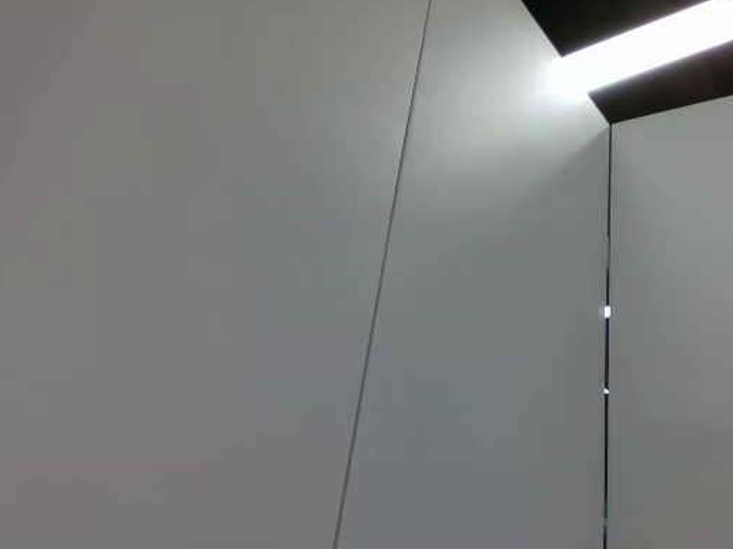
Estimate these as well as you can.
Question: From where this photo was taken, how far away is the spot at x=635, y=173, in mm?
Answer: 1230

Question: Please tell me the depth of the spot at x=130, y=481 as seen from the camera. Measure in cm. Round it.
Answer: 46

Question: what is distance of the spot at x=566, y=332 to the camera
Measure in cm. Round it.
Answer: 101

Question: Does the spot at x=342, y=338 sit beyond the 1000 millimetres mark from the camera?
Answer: No

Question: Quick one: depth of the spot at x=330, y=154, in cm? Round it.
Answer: 65

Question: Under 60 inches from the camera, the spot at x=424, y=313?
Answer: Yes

